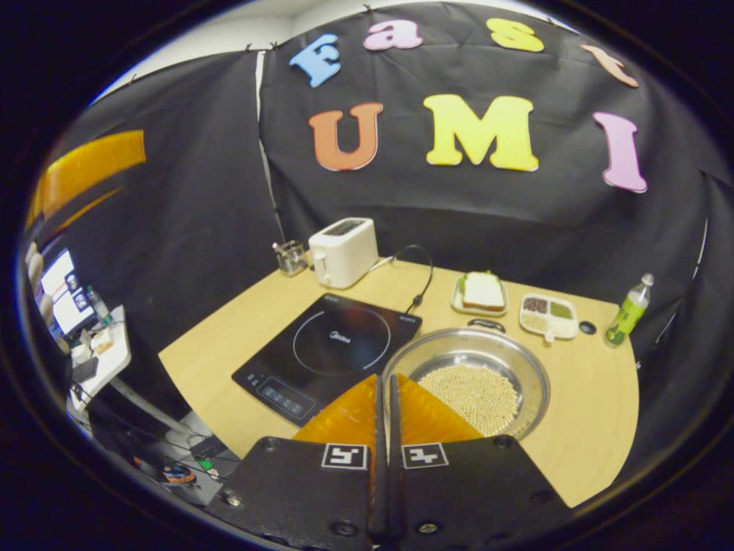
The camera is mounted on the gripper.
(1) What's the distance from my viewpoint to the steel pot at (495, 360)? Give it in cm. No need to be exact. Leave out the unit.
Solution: 39
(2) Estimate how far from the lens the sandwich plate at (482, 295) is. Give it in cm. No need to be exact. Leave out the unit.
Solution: 57
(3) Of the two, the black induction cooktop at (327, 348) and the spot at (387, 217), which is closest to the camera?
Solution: black induction cooktop at (327, 348)
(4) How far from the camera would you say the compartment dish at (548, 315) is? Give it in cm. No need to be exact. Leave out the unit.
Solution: 48
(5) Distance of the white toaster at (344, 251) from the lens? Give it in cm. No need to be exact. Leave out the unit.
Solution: 65
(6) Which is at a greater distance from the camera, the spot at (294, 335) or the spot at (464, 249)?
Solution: spot at (464, 249)
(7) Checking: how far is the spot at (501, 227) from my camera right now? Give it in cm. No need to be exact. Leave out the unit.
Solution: 69
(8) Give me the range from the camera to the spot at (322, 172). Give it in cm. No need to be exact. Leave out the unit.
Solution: 86
